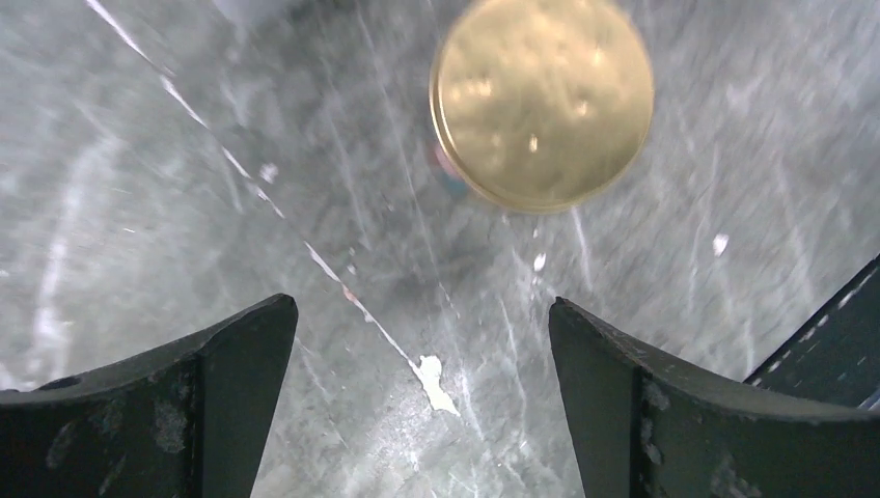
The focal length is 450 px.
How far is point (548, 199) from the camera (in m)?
0.165
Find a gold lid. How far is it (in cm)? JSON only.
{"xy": [542, 80], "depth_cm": 16.3}
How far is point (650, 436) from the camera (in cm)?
7.9
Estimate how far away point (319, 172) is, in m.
0.217
